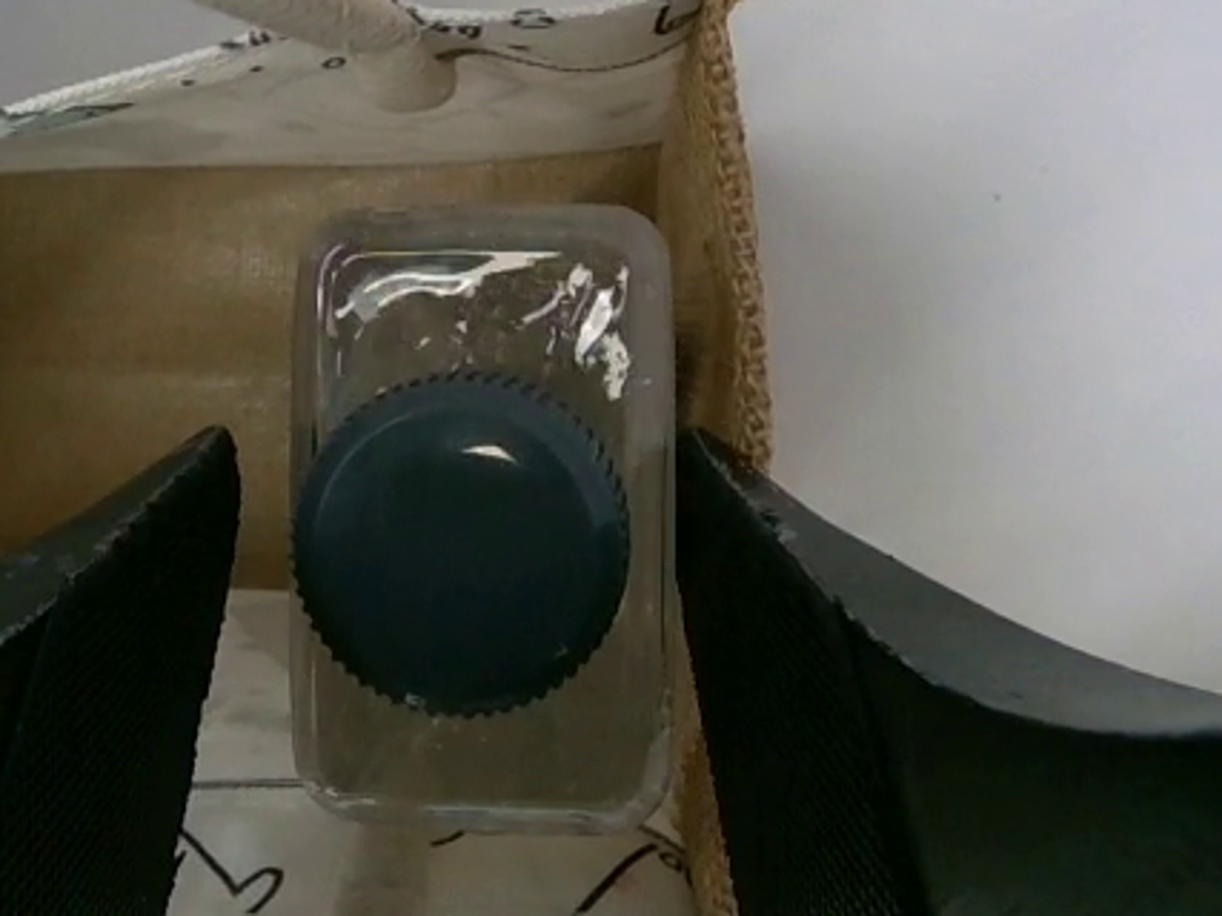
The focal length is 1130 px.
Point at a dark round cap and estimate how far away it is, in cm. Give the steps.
Location: (462, 545)
Opposite edges: (462, 373), (462, 714)
Size in the image = 714 - 373 = 341 px
Actual size: about 3.5 cm
Depth = focal length * actual size / size in the image = 1130 * 3.5 / 341 = 11.6 cm
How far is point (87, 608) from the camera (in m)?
0.091
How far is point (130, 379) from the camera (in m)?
0.303
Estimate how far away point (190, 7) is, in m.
0.310
